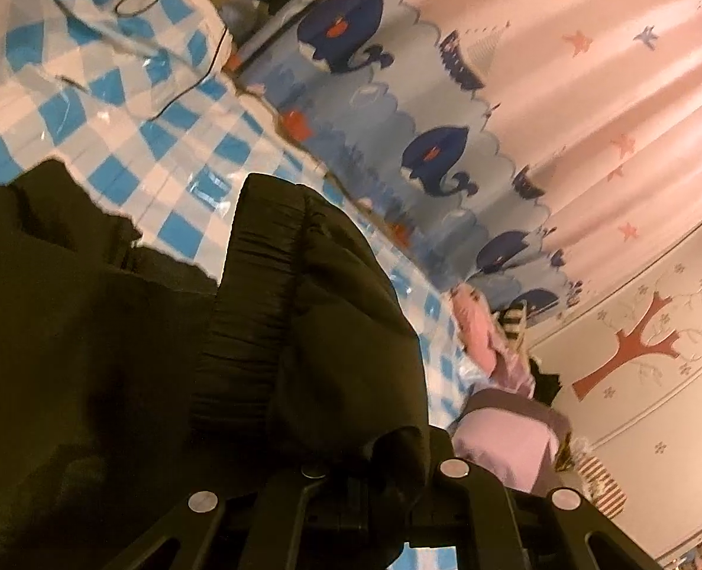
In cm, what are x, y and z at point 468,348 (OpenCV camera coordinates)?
(34.5, 18.5, 102.9)

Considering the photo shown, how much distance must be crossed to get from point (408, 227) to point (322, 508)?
1069 mm

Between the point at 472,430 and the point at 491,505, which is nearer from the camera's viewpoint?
the point at 491,505

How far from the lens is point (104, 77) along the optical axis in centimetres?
31.9

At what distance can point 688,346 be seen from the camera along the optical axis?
1090 millimetres

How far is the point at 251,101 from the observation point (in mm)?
736

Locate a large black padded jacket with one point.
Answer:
(55, 363)

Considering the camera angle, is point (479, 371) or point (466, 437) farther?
point (479, 371)

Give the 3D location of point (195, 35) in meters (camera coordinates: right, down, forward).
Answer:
(-0.248, -0.390, 0.435)

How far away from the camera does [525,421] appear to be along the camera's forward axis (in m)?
0.70

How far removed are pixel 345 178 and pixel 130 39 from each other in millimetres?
684

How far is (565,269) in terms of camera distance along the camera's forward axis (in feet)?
4.18

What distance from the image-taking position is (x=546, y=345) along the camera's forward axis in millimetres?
1596

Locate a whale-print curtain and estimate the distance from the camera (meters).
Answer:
(440, 156), 0.947 meters

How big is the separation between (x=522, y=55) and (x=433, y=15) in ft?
0.88

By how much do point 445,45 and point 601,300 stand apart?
1.36m

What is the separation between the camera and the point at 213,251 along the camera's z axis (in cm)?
42.4

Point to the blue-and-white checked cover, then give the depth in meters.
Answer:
(103, 115), 0.323 meters

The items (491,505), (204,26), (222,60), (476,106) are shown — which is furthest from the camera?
(476,106)

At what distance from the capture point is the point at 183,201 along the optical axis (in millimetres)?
416
